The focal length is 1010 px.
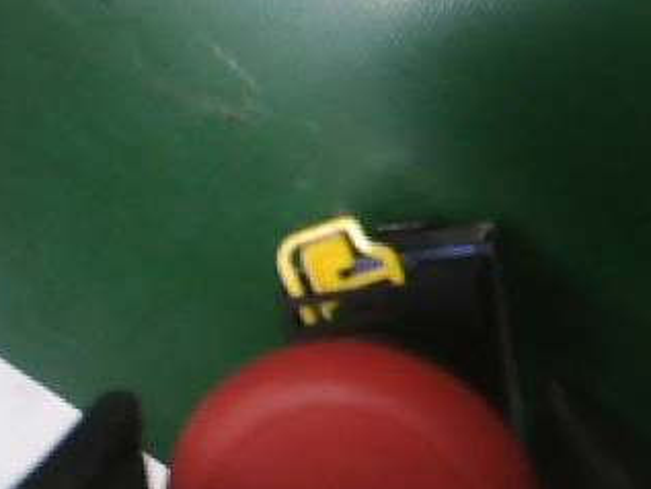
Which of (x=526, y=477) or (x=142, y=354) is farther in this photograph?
(x=142, y=354)

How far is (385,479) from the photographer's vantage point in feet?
0.33

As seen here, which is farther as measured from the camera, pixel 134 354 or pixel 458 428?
pixel 134 354

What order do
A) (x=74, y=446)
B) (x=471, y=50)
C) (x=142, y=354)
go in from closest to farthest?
(x=74, y=446)
(x=471, y=50)
(x=142, y=354)

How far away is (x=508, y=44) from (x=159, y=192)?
0.06 m

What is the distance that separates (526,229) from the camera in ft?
0.53

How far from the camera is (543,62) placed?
157mm

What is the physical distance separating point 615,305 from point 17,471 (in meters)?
0.18

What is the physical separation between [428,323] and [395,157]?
44 mm

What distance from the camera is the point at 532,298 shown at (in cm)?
16.5

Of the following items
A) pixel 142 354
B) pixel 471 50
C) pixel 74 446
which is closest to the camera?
pixel 74 446

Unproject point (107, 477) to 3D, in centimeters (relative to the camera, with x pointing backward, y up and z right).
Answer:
(-9.5, -2.1, -2.0)

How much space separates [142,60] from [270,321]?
0.162 feet

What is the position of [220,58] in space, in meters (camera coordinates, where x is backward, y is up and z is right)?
(-0.167, 0.031, -0.017)

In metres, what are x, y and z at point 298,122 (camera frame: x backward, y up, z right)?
(-0.166, 0.020, -0.004)

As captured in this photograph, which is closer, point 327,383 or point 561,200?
point 327,383

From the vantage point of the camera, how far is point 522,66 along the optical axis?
0.516ft

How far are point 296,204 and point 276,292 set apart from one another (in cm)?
1.6

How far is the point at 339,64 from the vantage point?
6.42 inches

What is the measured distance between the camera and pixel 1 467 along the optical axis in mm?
274

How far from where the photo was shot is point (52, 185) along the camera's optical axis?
178 mm

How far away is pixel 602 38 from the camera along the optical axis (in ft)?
0.51

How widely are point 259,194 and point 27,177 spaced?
0.138 ft
